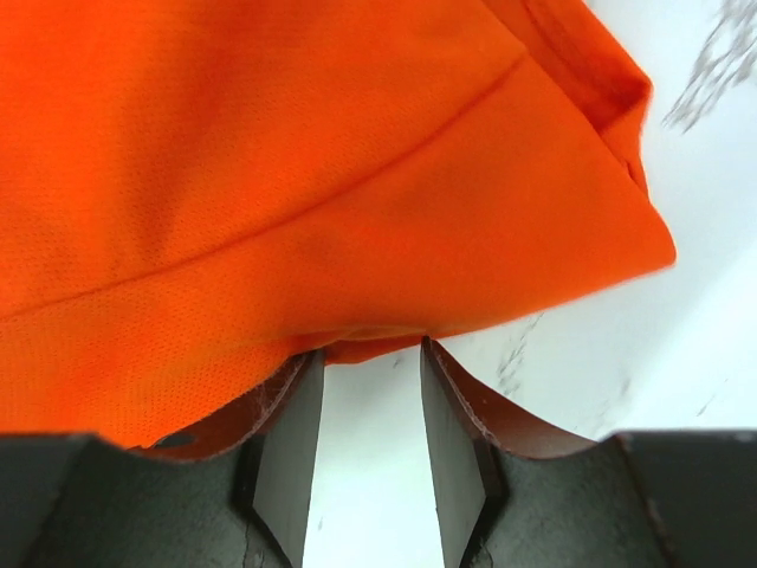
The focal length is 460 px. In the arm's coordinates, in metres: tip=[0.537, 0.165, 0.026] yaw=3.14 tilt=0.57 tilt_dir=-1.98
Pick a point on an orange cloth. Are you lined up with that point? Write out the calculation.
Orange cloth: at (245, 184)
Spot straight below the gripper: (368, 346)
Error right in the picture ≈ -0.034 m
Error up in the picture ≈ 0.054 m
Picture right, in the arm's axes = (cos(yaw), sin(yaw)) = (cos(3.14), sin(3.14)) = (-1.000, 0.002)
Picture up, in the arm's axes = (-sin(yaw), cos(yaw)) = (-0.002, -1.000)
Move = error right × picture right + error up × picture up = -0.034 × (-1.000, 0.002) + 0.054 × (-0.002, -1.000) = (0.034, -0.054) m
Target = tip + move = (0.537, 0.165) + (0.034, -0.054) = (0.571, 0.111) m
Distance to move = √(0.034² + (-0.054)²) = 0.064 m
Lined up (within 0.02 m)? 0.064 ≥ 0.02, so no
